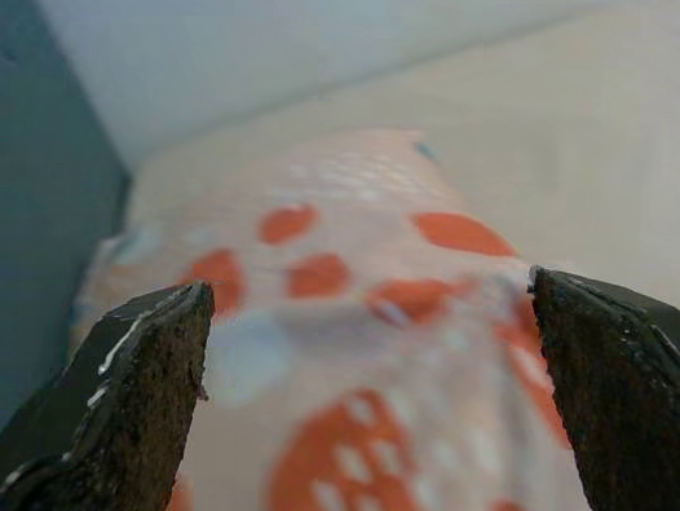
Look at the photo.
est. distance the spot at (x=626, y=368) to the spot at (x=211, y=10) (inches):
33.2
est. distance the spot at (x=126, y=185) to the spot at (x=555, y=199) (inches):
24.3
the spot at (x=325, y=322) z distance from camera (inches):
10.5
